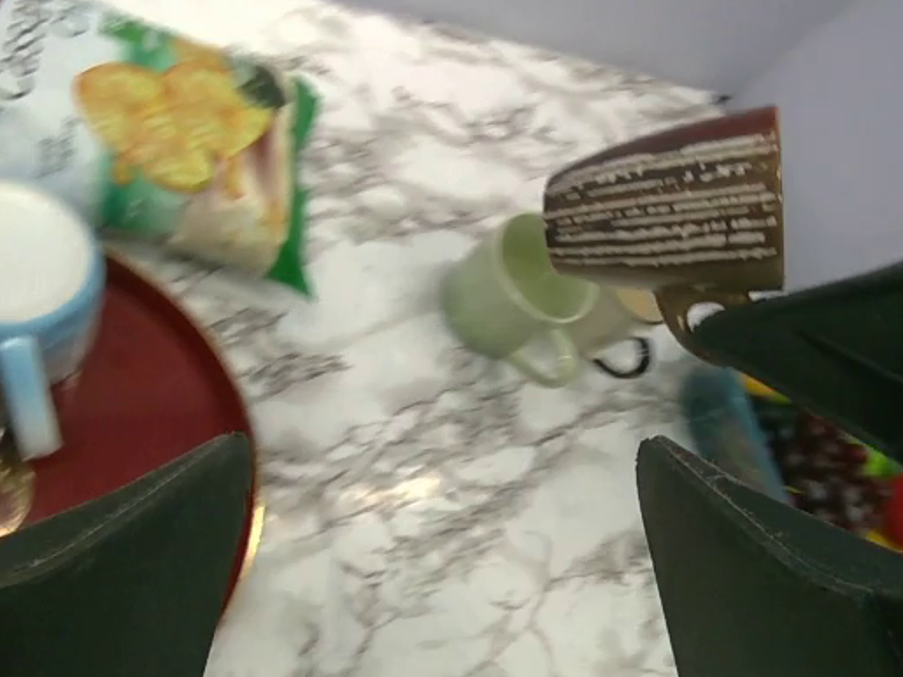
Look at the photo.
If you packed items into a bag while scanning the picture left to right, would the handle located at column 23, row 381 go in after the green mug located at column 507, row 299?
A) yes
B) no
Answer: B)
When passing the green mug over to the handle, does the object travel rightward in the photo?
A) yes
B) no
Answer: B)
Suppose scene points in front of the lens get negative z values. Which object's z is the minimum of the two, the handle or the green mug?
A) the handle
B) the green mug
Answer: B)
